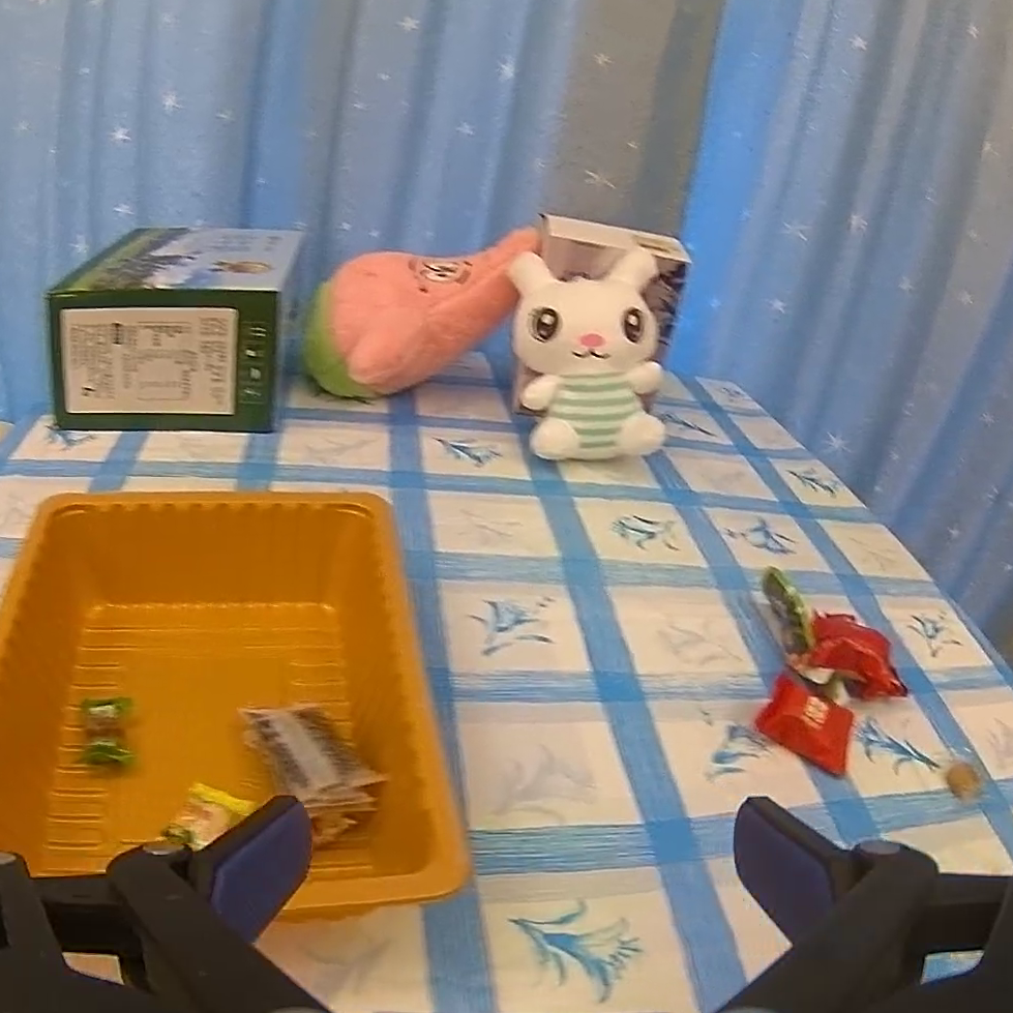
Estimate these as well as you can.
**Is the claim 'the narrow green-wrapped sweet is not on the right side of the photo' correct?**
No

**If someone pokes the left side of the small tan wrapped candy at (961,782) from the camera's perspective, does it slide farther or closer with respect to the flat red square packet at (804,726)?**
Farther

**Were the yellow-wrapped candy at (202,813) and the narrow green-wrapped sweet swapped, would the camera then see the narrow green-wrapped sweet to the left or right of the yellow-wrapped candy at (202,813)?**
Left

**If a torch held at the camera lights two identical objects, which ends up lit more weakly, the narrow green-wrapped sweet or the grey striped snack packet at (303,743)?**
The narrow green-wrapped sweet

